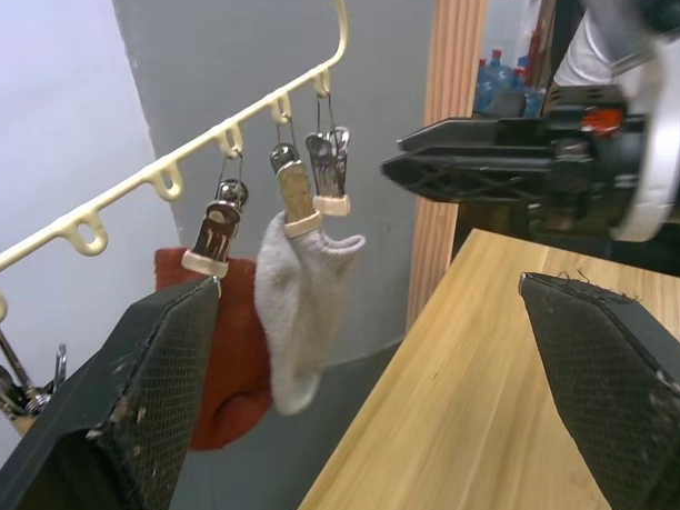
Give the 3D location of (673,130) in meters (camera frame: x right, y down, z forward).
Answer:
(0.113, -0.042, 0.145)

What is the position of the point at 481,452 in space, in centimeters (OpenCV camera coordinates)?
(10.5, 14.7, 32.4)

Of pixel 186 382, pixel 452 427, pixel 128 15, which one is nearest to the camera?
pixel 186 382

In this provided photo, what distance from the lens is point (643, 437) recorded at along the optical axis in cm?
6.5

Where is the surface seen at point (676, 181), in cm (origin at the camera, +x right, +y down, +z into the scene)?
(11.5, -2.5, 14.8)

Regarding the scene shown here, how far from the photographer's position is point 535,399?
361mm

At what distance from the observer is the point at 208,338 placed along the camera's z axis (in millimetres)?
96

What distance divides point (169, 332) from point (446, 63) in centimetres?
41.3

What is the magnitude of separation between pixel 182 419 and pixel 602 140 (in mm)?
163

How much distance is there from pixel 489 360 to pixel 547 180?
0.887ft

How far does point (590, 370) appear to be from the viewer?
0.257 feet

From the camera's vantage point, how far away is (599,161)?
0.511 feet

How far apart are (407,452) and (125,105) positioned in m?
0.84

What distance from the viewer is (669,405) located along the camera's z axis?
0.06 meters

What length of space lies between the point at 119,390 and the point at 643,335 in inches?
3.20

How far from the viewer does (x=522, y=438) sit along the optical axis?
1.090 ft

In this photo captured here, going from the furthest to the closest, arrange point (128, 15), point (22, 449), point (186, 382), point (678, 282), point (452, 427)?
point (128, 15) → point (678, 282) → point (452, 427) → point (186, 382) → point (22, 449)

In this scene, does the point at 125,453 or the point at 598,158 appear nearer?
the point at 125,453

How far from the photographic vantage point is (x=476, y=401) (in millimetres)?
361

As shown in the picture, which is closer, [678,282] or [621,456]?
[621,456]

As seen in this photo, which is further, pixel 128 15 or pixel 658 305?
pixel 128 15

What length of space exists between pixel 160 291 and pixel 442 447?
0.30m

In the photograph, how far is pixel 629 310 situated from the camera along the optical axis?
0.08m
